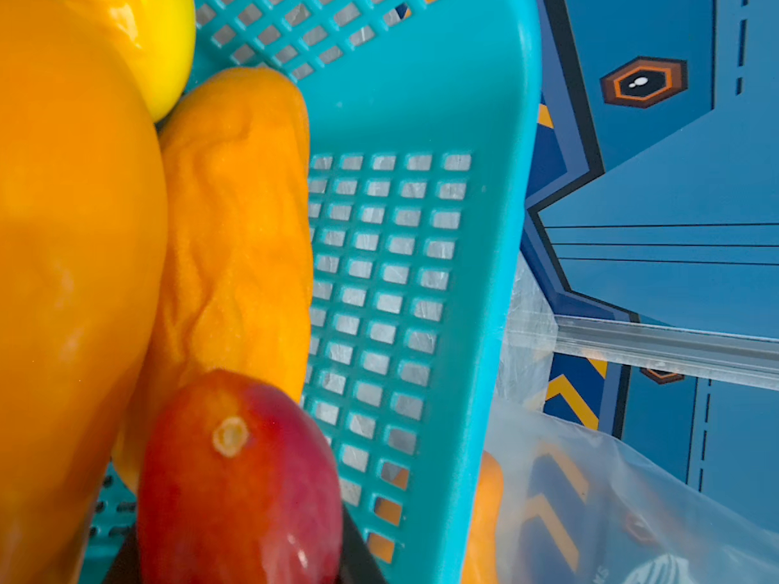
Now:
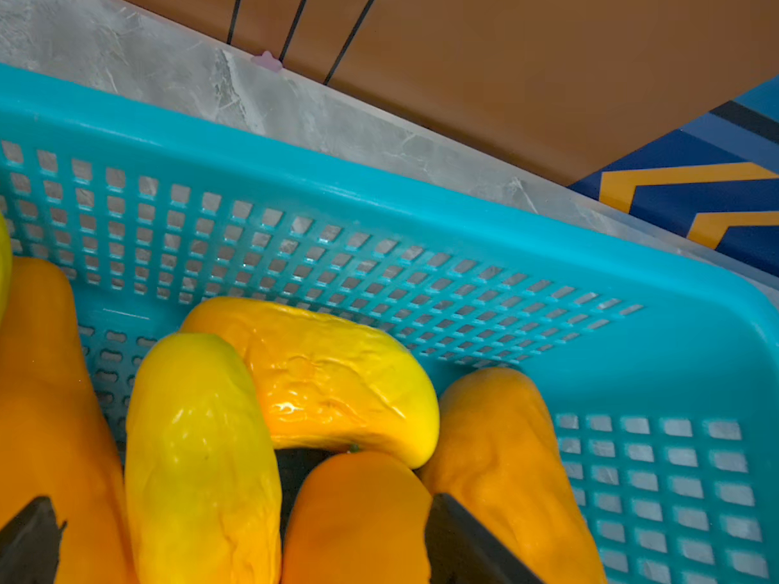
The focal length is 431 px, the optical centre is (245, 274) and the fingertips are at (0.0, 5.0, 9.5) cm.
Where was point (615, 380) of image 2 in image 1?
[379, 115]
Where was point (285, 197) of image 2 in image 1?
out of view
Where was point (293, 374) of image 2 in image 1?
out of view
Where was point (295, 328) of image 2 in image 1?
out of view
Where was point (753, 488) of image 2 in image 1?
[462, 212]
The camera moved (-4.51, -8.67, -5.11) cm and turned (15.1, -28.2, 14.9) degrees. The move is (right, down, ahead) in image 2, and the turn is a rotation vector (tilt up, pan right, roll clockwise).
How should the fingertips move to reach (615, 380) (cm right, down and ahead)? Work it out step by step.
Same point in image 1: (379, 115)
Lens distortion: small
Without the rotation = (379, 115) rotated by (-15.1, 28.2, -14.9) degrees = (605, 142)
Shift in y = 142 - 380 = -238 px
Pixels from centre = 142 - 274 = -132 px
Depth = (focal length * move down - pixels from centre * move ahead) / shift = (431 * (-8.67) - (-132) * (-5.11)) / (-238) = (-3736.77 - 674.52) / (-238) = -4411.29 / (-238) = 18.5 cm
Right of the camera ~ 15.9 cm
Down from the camera ~ 4.3 cm
Offset = (right, down, depth) - fingertips = (15.9, 4.3, 18.5) - (0.0, 5.0, 9.5) = (15.9, -0.7, 9.0) cm
Between the fingers? no
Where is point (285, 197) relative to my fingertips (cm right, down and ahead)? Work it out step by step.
Same point in image 1: out of view, so can't triangulate
Depth ~ 13.7 cm
Right of the camera ~ 1.3 cm
Down from the camera ~ -2.3 cm
Offset = (right, down, depth) - fingertips = (1.3, -2.3, 13.7) - (0.0, 5.0, 9.5) = (1.3, -7.3, 4.2) cm
Between the fingers? no
